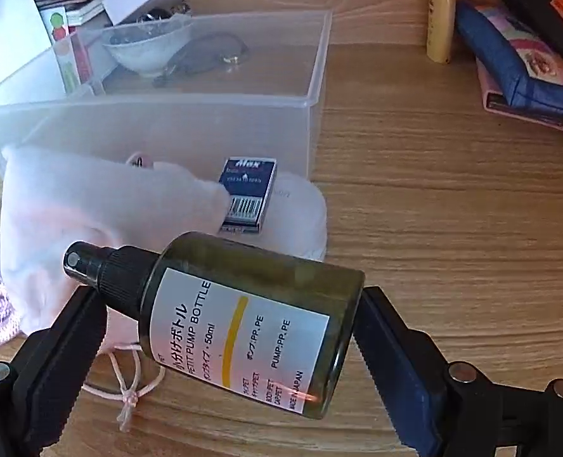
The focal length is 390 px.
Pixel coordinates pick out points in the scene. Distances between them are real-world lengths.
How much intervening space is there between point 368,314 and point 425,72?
1.104 ft

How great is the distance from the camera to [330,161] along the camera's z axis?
0.861 ft

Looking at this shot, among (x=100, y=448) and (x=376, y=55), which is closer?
(x=100, y=448)

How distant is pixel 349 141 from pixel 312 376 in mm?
221

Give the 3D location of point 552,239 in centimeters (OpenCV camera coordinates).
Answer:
(16.7, 1.1, 19.8)

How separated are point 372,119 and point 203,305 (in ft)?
0.82

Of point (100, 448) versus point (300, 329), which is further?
point (100, 448)

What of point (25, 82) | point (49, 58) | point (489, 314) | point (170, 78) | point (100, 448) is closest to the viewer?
point (100, 448)

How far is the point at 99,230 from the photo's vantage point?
136 millimetres

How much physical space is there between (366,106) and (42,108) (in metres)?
0.25

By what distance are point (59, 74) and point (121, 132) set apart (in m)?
0.17

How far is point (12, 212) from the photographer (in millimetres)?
138

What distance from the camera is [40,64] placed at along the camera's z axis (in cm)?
28.0

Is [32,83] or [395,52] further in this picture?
[395,52]

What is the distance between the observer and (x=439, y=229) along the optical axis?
0.700 ft

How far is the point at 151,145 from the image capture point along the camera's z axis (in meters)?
0.22

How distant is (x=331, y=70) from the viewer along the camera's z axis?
0.37 m

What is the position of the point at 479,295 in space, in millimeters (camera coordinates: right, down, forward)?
(102, 36, 180)

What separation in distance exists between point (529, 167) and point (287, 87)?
21.8 cm

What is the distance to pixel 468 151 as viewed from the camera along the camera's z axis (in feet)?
0.86

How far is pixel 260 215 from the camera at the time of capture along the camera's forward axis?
0.587 ft

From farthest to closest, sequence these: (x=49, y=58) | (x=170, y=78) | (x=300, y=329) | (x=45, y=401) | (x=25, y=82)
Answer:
1. (x=170, y=78)
2. (x=49, y=58)
3. (x=25, y=82)
4. (x=300, y=329)
5. (x=45, y=401)

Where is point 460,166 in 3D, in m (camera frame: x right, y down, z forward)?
(0.127, -0.040, 0.252)
